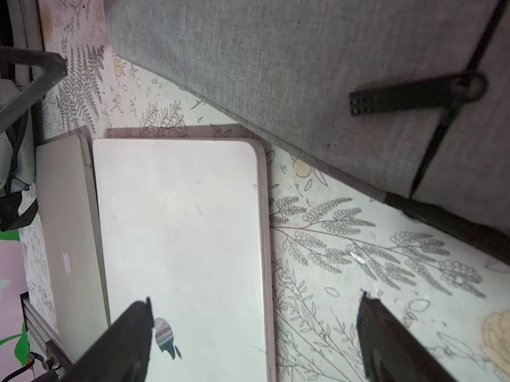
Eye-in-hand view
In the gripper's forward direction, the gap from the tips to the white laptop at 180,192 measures 4.5 inches.
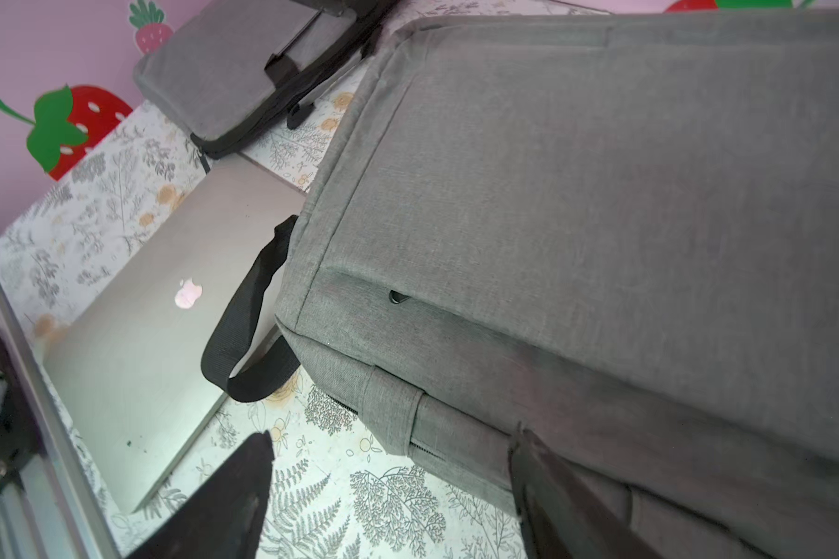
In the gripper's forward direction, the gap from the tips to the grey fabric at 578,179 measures 5.4 inches.
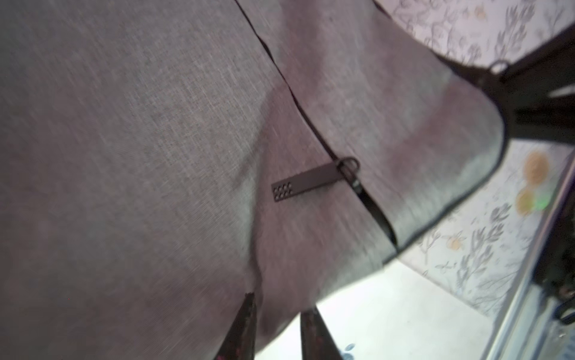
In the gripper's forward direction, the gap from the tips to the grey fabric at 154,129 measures 1.9 inches.
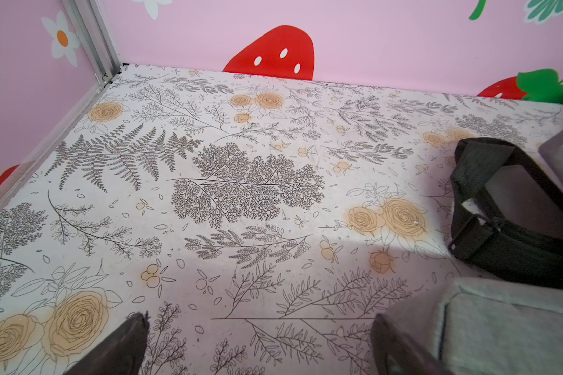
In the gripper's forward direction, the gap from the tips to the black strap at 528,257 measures 2.4 inches.
